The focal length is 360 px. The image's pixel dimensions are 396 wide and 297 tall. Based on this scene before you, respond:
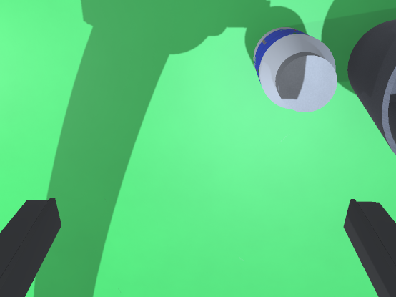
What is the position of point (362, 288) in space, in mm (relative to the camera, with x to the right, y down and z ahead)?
(161, 137, 354)

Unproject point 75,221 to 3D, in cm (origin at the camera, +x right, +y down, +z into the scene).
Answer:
(-11.8, 7.0, 35.0)

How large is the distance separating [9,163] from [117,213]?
0.108 meters

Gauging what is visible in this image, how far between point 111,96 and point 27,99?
7.3cm

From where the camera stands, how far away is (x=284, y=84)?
0.621 feet

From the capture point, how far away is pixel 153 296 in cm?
37.8

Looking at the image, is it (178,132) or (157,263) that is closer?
(178,132)

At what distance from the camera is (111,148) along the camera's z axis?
31.7cm

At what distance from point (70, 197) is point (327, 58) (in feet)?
0.835

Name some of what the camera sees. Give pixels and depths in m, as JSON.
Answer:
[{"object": "bottle", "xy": [295, 69], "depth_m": 0.186}]

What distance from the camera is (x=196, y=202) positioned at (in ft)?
1.087

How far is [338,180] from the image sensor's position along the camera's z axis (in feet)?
1.023

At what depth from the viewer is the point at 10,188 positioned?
1.120 feet

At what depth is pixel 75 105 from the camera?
0.305 m

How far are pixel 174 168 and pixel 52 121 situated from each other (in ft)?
0.369

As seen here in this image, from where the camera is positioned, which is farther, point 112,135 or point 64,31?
point 112,135

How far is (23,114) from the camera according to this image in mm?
311

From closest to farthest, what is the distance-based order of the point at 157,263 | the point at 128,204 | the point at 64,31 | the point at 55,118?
the point at 64,31 → the point at 55,118 → the point at 128,204 → the point at 157,263
